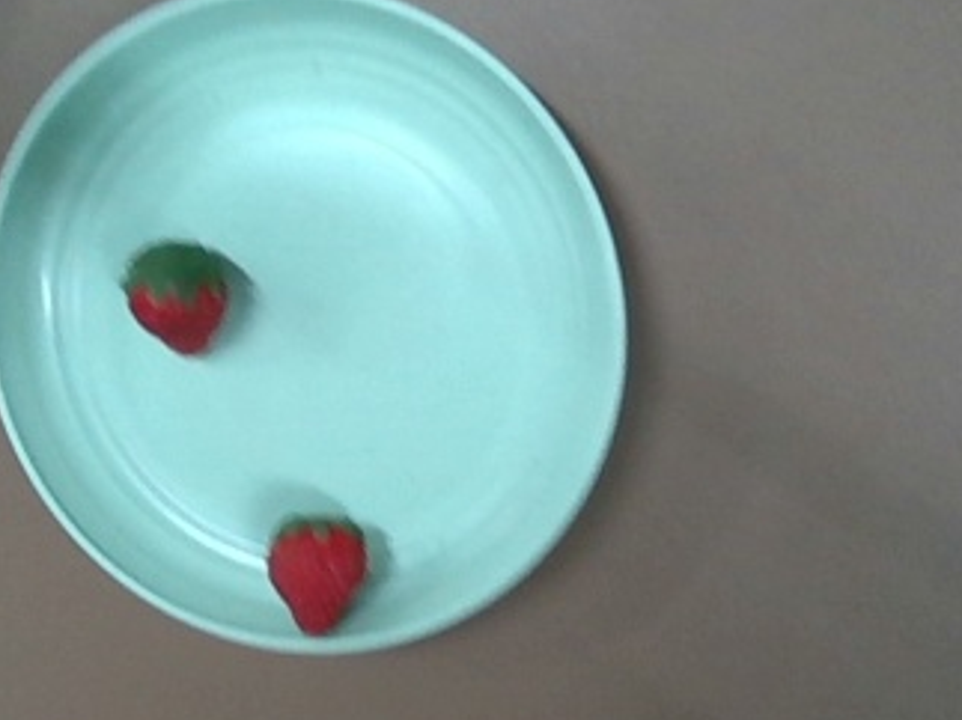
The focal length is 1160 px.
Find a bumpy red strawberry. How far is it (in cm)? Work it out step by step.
Pixel: (320, 560)
Edge pixels: (318, 519), (318, 635)
Apparent size = 635 - 519 = 116 px
True size ≈ 3.6 cm
Depth = focal length × true size / apparent size = 1160 × 3.6 / 116 = 36.0 cm
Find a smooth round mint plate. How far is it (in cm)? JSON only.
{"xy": [412, 367], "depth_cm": 35.6}
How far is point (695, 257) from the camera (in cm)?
33.6
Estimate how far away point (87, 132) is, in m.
0.348
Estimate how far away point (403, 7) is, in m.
0.316
